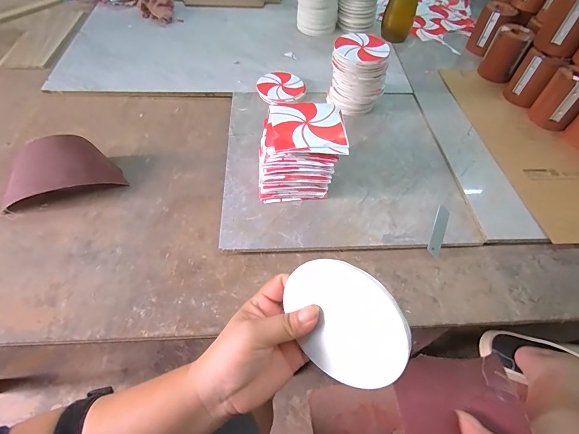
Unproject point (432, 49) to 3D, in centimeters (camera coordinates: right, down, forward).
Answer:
(37.0, -43.3, 84.9)

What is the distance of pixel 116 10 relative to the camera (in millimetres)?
903

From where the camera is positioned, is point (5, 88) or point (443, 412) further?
point (5, 88)

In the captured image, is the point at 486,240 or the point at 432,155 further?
the point at 432,155

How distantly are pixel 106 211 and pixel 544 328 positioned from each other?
5.212 ft

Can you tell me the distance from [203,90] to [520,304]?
0.70 metres

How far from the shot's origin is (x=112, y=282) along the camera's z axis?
1.508 ft

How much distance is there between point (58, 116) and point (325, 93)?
0.54 metres

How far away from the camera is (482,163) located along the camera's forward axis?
0.59 m

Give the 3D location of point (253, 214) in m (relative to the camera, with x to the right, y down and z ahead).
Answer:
(-0.055, -0.005, 0.519)

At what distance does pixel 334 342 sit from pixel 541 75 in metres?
0.74

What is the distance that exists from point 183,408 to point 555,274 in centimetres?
53.0

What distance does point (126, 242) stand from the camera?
502 millimetres

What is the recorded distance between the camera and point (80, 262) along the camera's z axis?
47.9cm

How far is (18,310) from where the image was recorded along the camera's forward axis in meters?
0.43

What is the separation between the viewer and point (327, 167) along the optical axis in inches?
19.02

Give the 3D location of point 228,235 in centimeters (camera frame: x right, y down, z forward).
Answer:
(-8.9, 2.7, 49.1)

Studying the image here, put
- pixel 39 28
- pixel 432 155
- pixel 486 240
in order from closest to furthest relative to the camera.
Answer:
1. pixel 486 240
2. pixel 432 155
3. pixel 39 28

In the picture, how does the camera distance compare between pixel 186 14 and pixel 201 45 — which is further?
pixel 186 14

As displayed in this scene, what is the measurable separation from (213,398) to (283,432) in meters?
0.82

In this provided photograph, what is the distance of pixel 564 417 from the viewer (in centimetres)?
44.3

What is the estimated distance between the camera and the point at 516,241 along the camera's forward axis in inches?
19.69

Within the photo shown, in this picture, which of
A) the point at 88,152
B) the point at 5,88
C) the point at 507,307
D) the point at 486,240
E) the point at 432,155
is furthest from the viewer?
the point at 5,88
